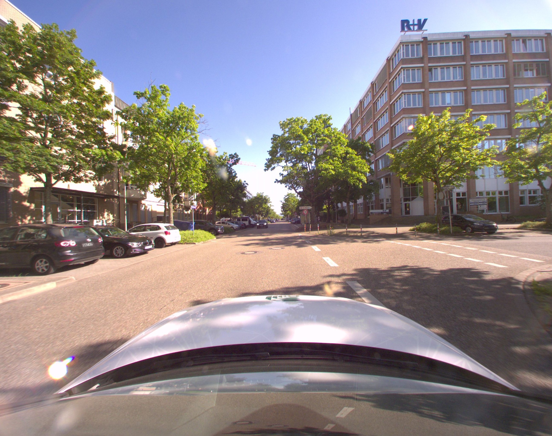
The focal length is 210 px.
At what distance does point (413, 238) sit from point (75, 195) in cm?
2719

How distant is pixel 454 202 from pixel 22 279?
1497 inches

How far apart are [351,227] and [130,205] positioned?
2675 cm

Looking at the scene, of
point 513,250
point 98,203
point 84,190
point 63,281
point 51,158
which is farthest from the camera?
point 98,203

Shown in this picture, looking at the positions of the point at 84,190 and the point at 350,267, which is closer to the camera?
the point at 350,267

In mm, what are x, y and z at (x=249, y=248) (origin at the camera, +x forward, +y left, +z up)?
(10612, 1584, -1610)

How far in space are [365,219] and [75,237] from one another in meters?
36.7

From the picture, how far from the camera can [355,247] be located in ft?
31.9

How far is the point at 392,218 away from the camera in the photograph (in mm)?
28618

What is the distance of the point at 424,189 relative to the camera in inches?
1111

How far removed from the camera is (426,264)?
20.2 ft

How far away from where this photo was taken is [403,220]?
26785mm

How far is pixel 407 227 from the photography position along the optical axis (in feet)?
69.7

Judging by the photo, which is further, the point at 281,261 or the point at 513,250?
the point at 513,250

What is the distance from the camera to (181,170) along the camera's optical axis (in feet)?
46.3

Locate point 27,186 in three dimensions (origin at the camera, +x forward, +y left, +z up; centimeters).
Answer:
(1496, 1831, 218)

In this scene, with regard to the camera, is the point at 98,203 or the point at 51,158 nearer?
the point at 51,158

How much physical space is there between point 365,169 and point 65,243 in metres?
22.0

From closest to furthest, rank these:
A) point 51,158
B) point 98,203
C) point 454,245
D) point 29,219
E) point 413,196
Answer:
point 454,245 → point 51,158 → point 29,219 → point 98,203 → point 413,196

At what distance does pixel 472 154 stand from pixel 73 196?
102 ft

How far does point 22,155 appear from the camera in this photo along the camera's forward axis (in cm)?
984

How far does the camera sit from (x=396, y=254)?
7734 millimetres

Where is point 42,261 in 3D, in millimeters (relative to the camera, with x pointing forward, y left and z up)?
(6517, 7494, -1386)
